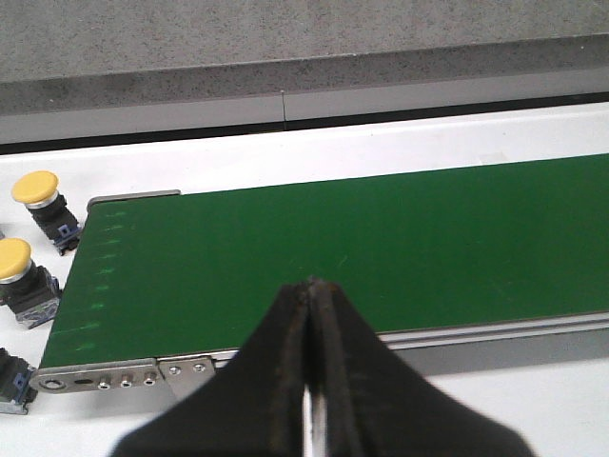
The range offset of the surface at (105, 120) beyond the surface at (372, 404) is 477 mm.
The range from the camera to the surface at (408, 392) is 69 mm.
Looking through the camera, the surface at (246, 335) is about 305 mm away.
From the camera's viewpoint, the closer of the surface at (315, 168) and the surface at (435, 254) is the surface at (435, 254).
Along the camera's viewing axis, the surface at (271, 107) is 550 mm out.
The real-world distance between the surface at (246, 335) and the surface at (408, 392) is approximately 249 mm.
